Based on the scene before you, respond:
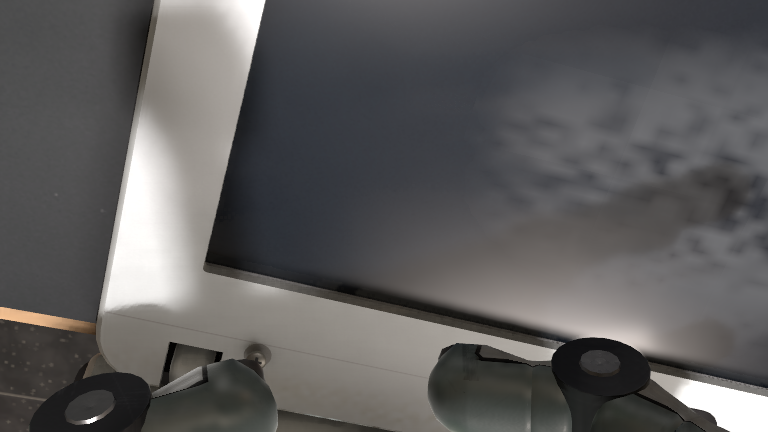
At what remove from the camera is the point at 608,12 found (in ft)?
0.455

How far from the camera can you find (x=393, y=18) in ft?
0.444

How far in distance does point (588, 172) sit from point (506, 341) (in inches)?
1.68

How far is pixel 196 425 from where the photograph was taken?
9.6cm

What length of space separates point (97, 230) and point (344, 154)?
5.9cm

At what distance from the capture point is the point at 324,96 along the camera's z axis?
14.0 cm

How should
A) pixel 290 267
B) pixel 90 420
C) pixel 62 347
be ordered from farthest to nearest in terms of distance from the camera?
pixel 62 347 > pixel 290 267 > pixel 90 420

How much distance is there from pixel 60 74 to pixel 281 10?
0.049 metres

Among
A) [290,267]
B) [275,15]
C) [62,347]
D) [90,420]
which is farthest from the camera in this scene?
[62,347]

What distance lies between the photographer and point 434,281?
0.518 ft

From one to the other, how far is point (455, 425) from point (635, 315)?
83 millimetres

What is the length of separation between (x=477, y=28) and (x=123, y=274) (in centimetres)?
8.9

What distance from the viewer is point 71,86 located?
143mm

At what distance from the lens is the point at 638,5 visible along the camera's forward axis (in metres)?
0.139

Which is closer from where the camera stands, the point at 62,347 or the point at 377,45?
the point at 377,45

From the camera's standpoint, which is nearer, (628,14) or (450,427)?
(450,427)

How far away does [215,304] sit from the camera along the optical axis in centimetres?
14.9

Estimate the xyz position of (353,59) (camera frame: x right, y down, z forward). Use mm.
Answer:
(-6, -31, 138)

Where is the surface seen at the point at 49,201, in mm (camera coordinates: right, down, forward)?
(-73, -3, 152)

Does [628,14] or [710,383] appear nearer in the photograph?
[628,14]

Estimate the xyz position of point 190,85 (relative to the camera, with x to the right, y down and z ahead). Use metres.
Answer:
(-0.037, -0.025, 0.132)

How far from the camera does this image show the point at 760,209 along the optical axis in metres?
0.159

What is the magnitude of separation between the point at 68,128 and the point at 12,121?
0.037 feet
